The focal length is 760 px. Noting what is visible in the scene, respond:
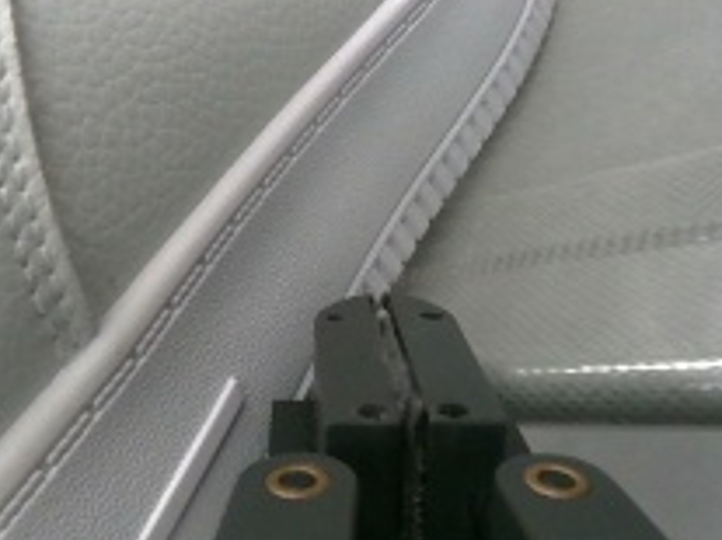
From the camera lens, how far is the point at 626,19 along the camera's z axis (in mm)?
146

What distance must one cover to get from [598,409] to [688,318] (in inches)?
0.67

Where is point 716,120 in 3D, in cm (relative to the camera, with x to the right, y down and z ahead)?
(5.2, -2.2, 11.5)

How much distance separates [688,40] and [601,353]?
6.3 centimetres

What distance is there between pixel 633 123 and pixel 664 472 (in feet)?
0.617

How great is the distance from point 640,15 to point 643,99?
0.94 inches

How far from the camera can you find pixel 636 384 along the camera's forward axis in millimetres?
94

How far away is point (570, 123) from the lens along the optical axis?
0.137 m

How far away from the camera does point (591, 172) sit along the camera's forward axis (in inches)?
4.91

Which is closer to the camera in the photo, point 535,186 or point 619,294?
point 619,294

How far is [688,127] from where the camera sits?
0.118 metres

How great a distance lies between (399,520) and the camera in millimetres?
80

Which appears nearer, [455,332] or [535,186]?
[455,332]

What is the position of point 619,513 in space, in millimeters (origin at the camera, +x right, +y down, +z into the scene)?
(22, 21, 65)

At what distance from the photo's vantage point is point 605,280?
0.107 metres

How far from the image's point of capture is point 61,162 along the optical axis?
0.091m

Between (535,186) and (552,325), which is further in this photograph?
(535,186)

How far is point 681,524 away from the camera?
0.260m

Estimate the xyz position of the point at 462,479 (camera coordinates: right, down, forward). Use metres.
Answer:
(0.010, 0.021, 0.077)
